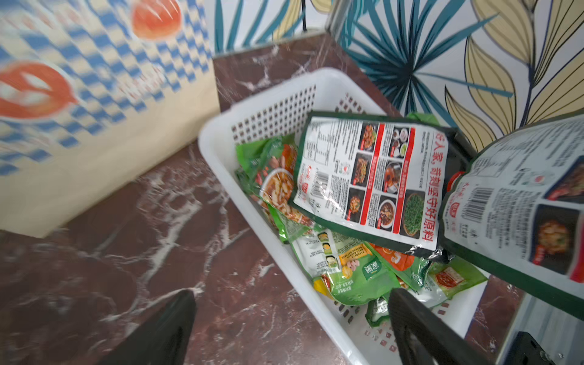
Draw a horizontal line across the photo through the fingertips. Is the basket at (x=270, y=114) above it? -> yes
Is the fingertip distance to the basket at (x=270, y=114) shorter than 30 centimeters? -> yes
